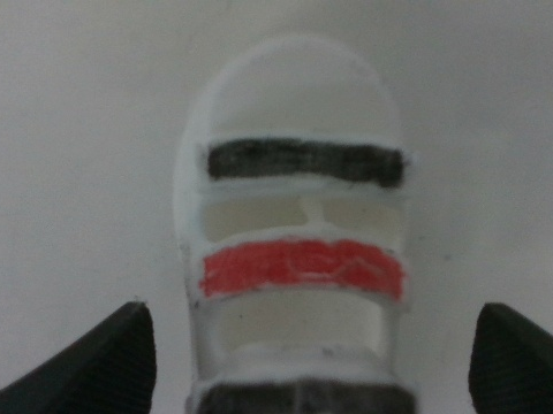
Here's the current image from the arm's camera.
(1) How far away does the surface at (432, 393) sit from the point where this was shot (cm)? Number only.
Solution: 14.8
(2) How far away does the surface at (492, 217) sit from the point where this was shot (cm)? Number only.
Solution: 14.3
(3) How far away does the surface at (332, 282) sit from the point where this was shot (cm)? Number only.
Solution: 9.4
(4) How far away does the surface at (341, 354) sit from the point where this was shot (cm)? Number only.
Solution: 9.3
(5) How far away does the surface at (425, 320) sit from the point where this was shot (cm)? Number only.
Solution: 14.5
